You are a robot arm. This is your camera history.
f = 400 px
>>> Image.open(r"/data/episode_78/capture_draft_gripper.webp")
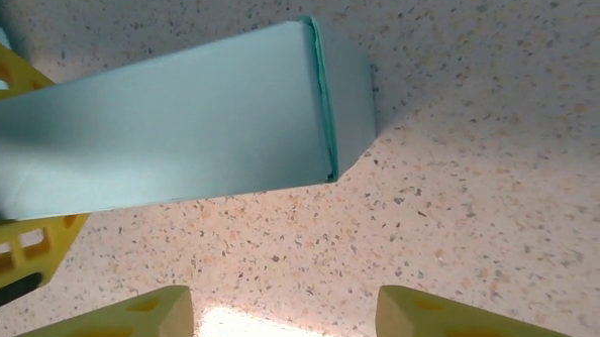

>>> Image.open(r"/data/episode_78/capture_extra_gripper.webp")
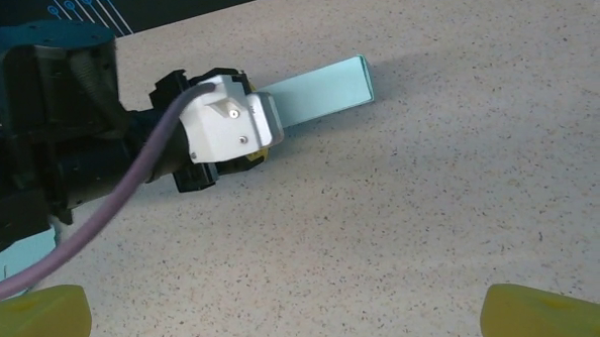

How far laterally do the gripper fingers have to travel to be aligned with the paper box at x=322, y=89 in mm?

41mm to the right

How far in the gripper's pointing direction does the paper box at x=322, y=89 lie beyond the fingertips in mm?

317mm

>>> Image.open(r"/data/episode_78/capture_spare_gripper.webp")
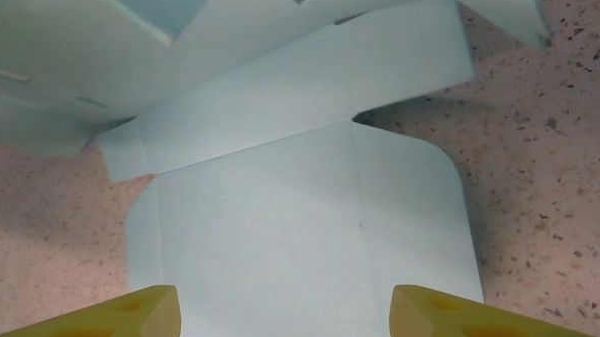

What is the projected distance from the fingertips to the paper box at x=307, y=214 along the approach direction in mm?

90mm

